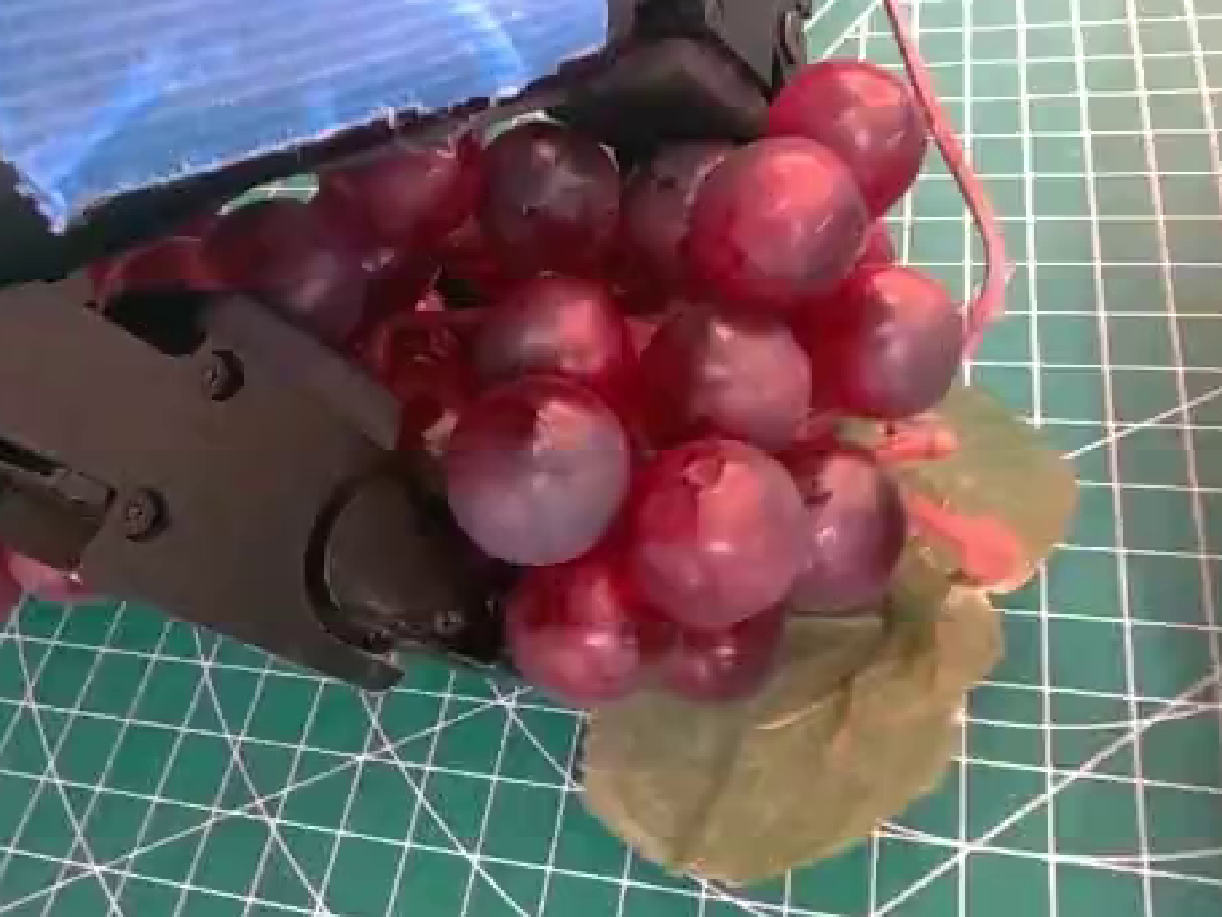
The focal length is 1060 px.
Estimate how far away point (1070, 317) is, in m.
0.149
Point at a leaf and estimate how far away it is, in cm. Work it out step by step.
Pixel: (746, 792)
Edge pixels: (611, 830), (998, 653)
Size in the image = sqrt((998 - 611)**2 + (830 - 653)**2) = 426 px
Real size ~ 4.9 cm
Depth = focal length * real size / size in the image = 1060 * 4.9 / 426 = 12.2 cm
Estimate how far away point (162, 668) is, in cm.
15.0
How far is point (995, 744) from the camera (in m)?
0.120
